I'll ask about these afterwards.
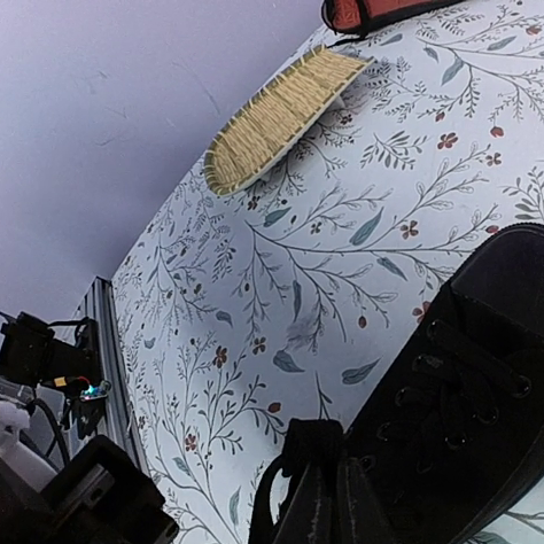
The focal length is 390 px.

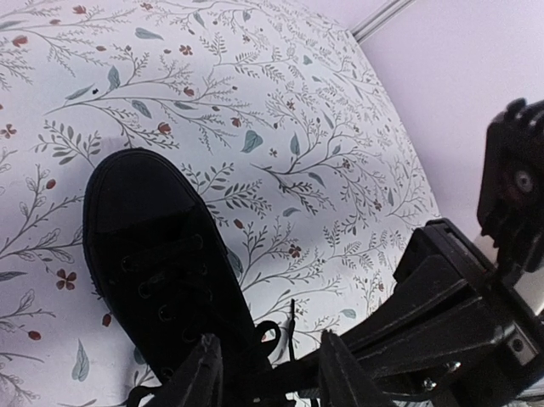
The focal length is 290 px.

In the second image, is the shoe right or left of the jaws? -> Left
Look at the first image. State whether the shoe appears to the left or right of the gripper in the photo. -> Right
